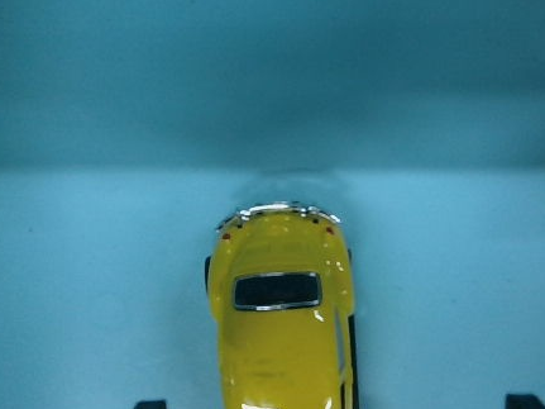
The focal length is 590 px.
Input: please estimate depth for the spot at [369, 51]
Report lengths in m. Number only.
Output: 0.208
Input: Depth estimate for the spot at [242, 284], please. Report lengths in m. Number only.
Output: 0.182
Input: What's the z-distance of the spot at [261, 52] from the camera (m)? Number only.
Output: 0.211
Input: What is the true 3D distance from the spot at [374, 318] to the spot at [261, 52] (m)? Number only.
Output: 0.108
